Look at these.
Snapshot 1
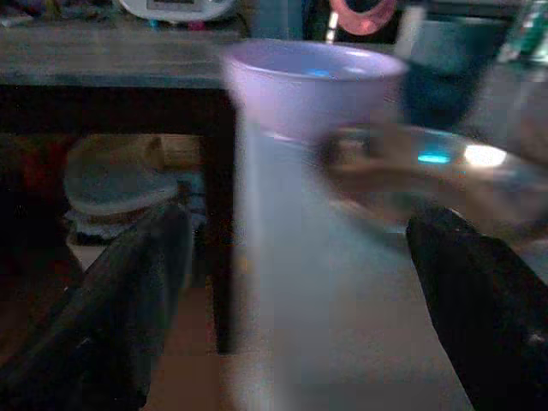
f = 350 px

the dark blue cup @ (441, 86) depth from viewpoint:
29 centimeters
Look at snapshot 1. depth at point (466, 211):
21 centimeters
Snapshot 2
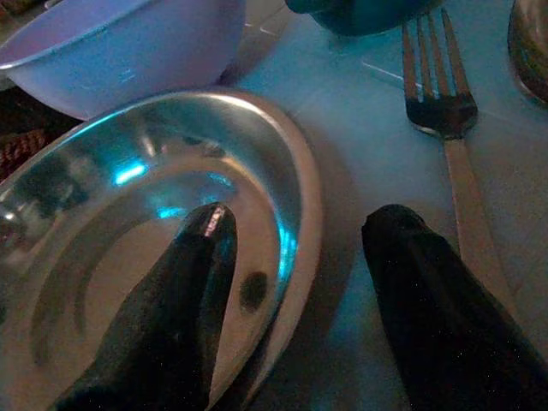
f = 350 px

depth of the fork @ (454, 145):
12 centimeters
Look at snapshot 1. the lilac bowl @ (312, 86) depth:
23 centimeters
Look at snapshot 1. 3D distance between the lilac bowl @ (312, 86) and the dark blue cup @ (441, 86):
13 centimeters
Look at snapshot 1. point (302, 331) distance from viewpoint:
14 centimeters
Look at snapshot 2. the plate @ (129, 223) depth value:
16 centimeters
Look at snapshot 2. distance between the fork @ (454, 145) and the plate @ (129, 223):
14 centimeters
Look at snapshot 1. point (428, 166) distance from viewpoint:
25 centimeters
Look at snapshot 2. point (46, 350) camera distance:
13 centimeters
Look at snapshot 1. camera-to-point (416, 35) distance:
30 centimeters
